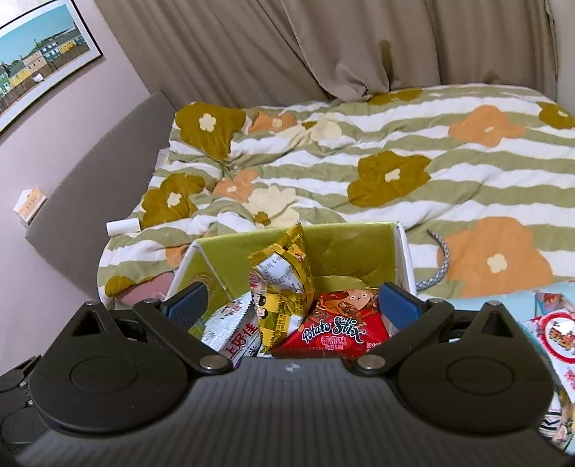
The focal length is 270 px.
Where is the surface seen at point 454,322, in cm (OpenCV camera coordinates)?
(5.7, 3.4, 7.6)

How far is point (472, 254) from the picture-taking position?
467 mm

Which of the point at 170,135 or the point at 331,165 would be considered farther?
the point at 170,135

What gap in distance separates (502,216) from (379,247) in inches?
18.47

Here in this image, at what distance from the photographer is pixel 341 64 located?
1.026m

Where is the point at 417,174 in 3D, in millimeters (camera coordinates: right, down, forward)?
(337, -130, 655)

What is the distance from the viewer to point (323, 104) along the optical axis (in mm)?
1154

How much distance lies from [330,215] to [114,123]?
120.3 centimetres

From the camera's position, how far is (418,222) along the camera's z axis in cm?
56.9

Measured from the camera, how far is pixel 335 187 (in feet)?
2.503

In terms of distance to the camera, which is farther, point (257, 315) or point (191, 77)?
point (191, 77)

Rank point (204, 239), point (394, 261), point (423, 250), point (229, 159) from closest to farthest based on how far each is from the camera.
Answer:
point (394, 261)
point (204, 239)
point (423, 250)
point (229, 159)

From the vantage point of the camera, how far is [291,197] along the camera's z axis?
30.01 inches

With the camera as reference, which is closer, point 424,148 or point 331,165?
point 424,148

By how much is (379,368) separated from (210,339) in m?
0.225

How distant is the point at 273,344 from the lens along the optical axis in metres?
0.234

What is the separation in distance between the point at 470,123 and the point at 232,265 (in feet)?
2.768

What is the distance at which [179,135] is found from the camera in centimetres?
103.9

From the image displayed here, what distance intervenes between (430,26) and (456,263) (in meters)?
1.000

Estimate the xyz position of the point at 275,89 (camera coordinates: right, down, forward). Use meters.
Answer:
(-0.083, -0.686, 1.260)

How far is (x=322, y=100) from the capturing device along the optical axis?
48.12 inches

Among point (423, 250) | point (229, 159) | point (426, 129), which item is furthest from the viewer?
point (229, 159)

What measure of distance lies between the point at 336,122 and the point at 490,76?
32.04 inches
